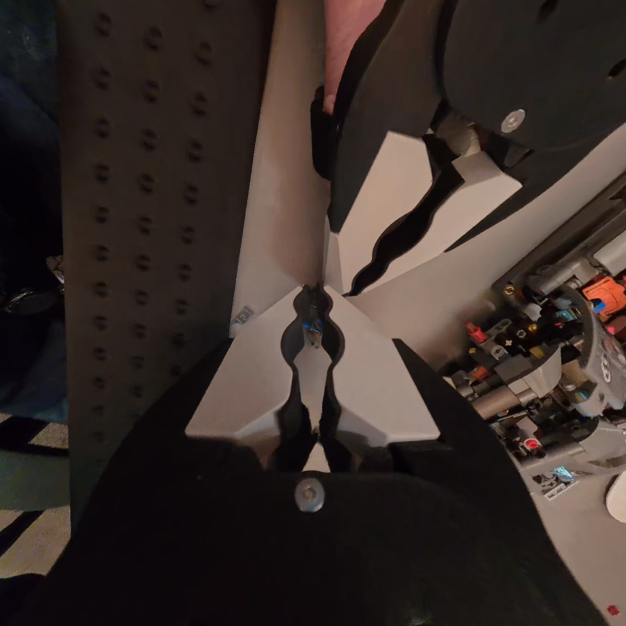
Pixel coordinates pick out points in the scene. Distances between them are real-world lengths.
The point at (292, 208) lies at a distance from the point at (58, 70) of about 12.9 cm.
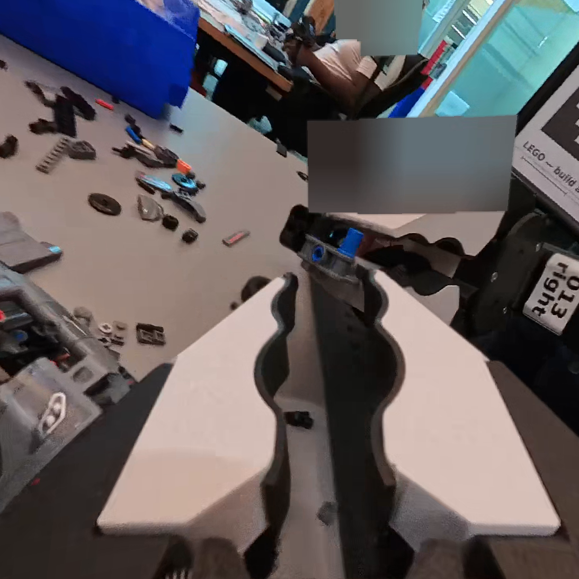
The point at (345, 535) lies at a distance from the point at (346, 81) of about 199.8 cm.
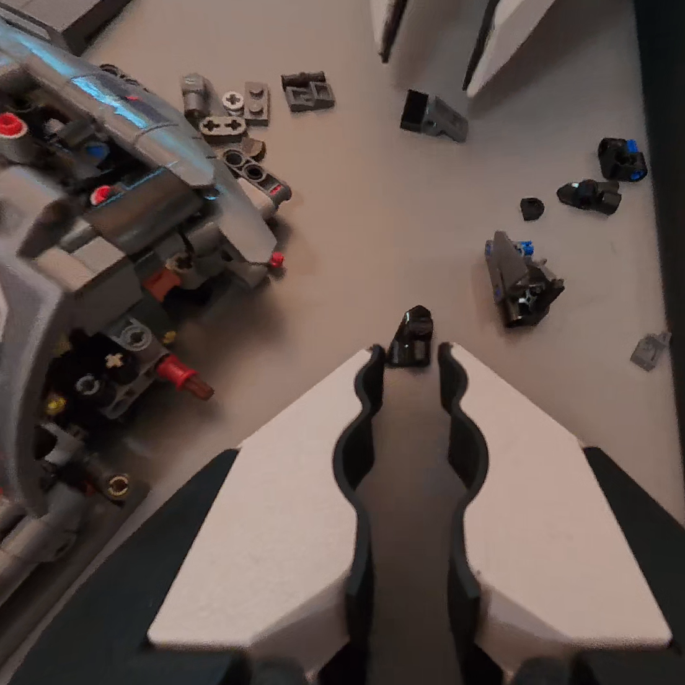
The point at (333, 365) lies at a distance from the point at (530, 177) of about 10.6 cm.
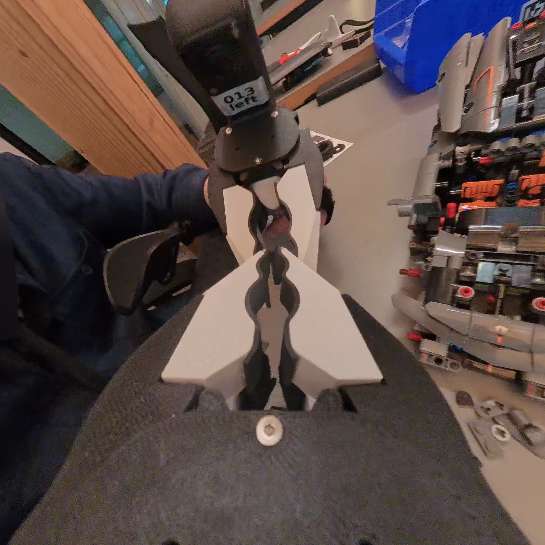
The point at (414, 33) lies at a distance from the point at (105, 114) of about 56.5 cm.
